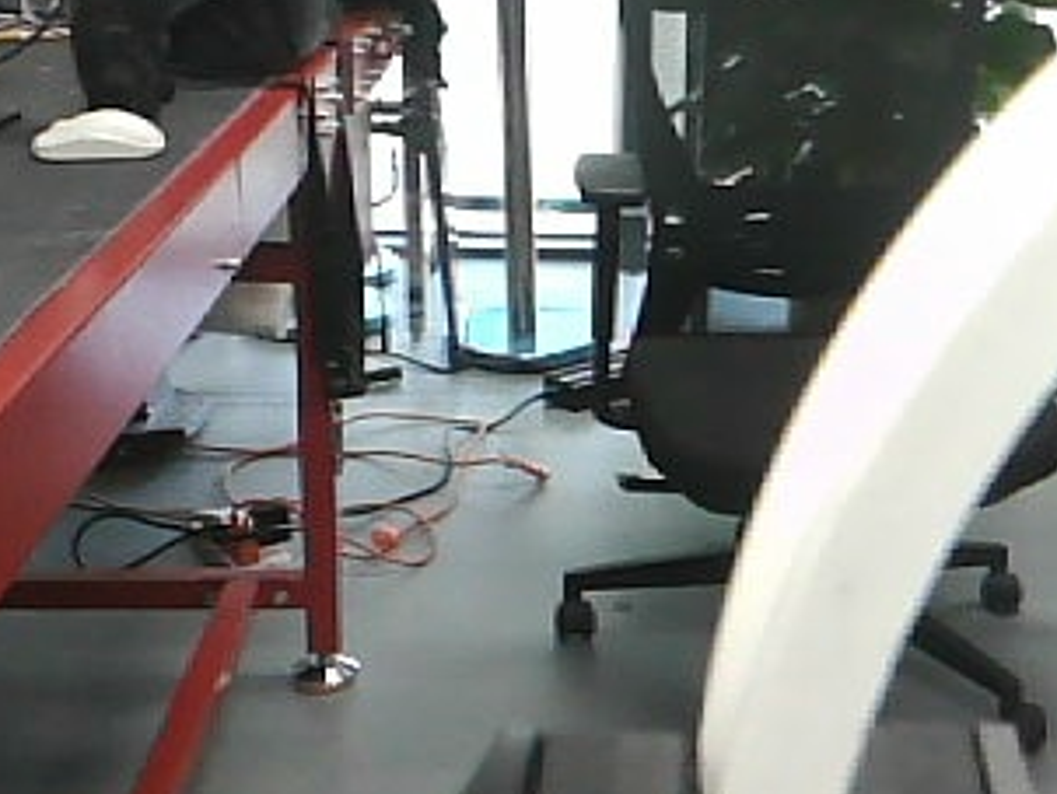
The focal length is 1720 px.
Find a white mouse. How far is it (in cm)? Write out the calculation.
Position in the image: (106, 131)
Endpoints: (36, 134), (162, 134)
Apparent size = 162 - 36 = 126 px
True size: about 10.3 cm
Depth = focal length * true size / apparent size = 1720 * 10.3 / 126 = 140.6 cm
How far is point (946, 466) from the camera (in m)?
0.083
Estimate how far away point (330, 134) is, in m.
1.939
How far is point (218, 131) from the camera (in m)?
1.583
